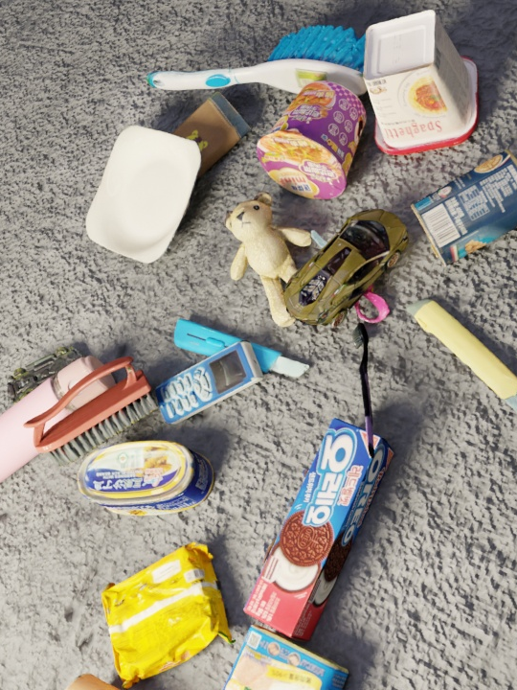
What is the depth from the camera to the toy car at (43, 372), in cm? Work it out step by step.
Edges: (7, 392), (73, 345)
True size across the view ≈ 10.0 cm
Size in pixels = sqrt((73 - 7)^2 + (392 - 345)^2) = 81 px
Focal length ≈ 880 px
Depth = focal length * true size / size in pixels = 880 * 10.0 / 81 = 108.6 cm
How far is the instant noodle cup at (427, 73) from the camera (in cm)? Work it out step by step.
Edges: (423, 10), (423, 151)
True size across the view ≈ 15.3 cm
Size in pixels = 151 - 10 = 141 px
Depth = focal length * true size / size in pixels = 880 * 15.3 / 141 = 95.5 cm
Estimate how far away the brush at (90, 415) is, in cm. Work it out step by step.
Edges: (34, 447), (145, 375)
True size across the view ≈ 14.7 cm
Size in pixels = sqrt((145 - 34)^2 + (447 - 375)^2) = 132 px
Depth = focal length * true size / size in pixels = 880 * 14.7 / 132 = 98.0 cm
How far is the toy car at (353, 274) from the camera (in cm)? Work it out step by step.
Edges: (396, 215), (294, 318)
True size across the view ≈ 15.2 cm
Size in pixels = sqrt((396 - 294)^2 + (318 - 215)^2) = 145 px
Depth = focal length * true size / size in pixels = 880 * 15.2 / 145 = 92.2 cm
